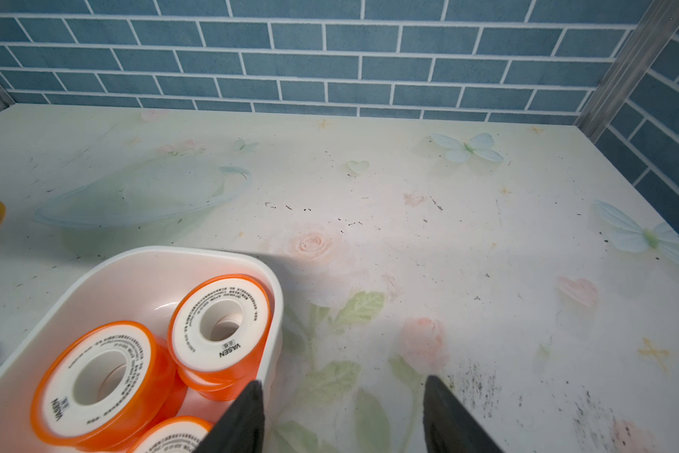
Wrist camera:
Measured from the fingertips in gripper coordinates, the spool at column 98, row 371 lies 7 inches left, 3 inches down and 2 inches forward.
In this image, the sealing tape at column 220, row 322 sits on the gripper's left.
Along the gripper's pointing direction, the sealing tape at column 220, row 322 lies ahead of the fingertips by 4 inches.
